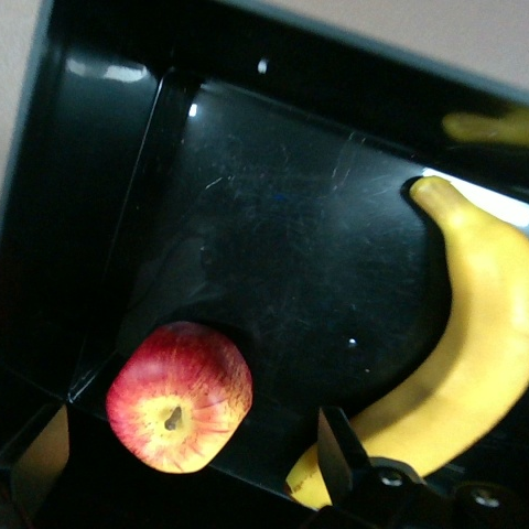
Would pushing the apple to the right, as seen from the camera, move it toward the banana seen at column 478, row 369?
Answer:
Yes
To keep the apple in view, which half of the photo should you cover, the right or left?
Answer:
Right
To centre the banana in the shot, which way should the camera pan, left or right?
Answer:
Right
